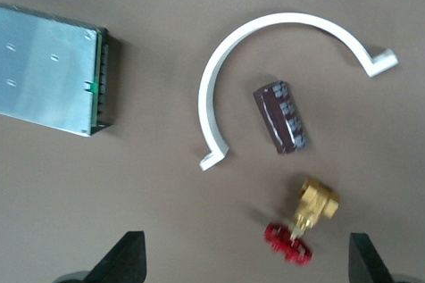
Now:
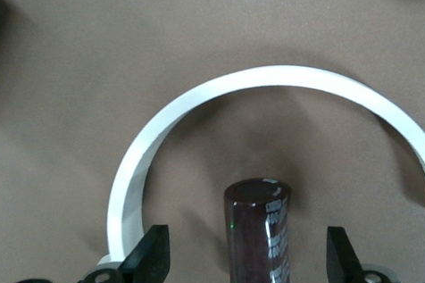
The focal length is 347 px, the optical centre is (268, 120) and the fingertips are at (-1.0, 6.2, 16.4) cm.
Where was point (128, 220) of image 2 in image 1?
[212, 126]
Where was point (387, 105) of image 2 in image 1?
[318, 19]
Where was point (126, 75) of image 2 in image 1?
[186, 55]
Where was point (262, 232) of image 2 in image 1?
[275, 102]
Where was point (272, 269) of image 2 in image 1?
[287, 120]
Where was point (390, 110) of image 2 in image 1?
[320, 21]
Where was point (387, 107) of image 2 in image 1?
[318, 20]
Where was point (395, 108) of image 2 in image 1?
[322, 19]
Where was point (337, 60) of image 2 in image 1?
[286, 6]
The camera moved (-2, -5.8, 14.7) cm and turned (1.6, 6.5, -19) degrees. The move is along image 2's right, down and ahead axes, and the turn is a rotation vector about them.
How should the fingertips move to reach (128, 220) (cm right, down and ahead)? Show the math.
In image 1: (212, 126)
Lens distortion: small
With the camera's turn undone = (212, 126) rotated by (-1.6, -6.5, 19) degrees = (171, 110)
Disparity in y = 110 - 220 = -110 px
Pixels from centre = 110 - 120 = -10 px
Depth = (focal length * move down - pixels from centre * move ahead) / disparity = (347 * (-5.8) - (-10) * 14.7) / (-110) = (-2012.6 - (-147)) / (-110) = -1865.6 / (-110) = 17.0 cm
Right of the camera = (x - centre x) * depth / focal length = (128 - 268) * 17.0 / 347 = -6.9 cm
Down from the camera = (y - centre y) * depth / focal length = (220 - 120) * 17.0 / 347 = 4.9 cm
From the fingertips = (right, down, depth) - fingertips = (-6.9, 4.9, 17.0) - (-1.0, 6.2, 16.4) = (-5.9, -1.3, 0.6) cm
Would the fingertips close on that exact spot? no
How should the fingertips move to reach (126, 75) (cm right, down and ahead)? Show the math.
In image 1: (186, 55)
Lens distortion: small
With the camera's turn undone = (186, 55) rotated by (-1.6, -6.5, 19) degrees = (170, 33)
Disparity in x = 170 - 126 = 44 px
Pixels from centre = 170 - 268 = -98 px
Depth = (focal length * move right - pixels from centre * move ahead) / disparity = (347 * (-2) - (-98) * 14.7) / 44 = (-694 - (-1440.6)) / 44 = 746.6 / 44 = 17.0 cm
Right of the camera = (x - centre x) * depth / focal length = (126 - 268) * 17.0 / 347 = -7.0 cm
Down from the camera = (y - centre y) * depth / focal length = (75 - 120) * 17.0 / 347 = -2.2 cm
From the fingertips = (right, down, depth) - fingertips = (-7.0, -2.2, 17.0) - (-1.0, 6.2, 16.4) = (-6.0, -8.4, 0.6) cm
Would the fingertips close on that exact spot? no
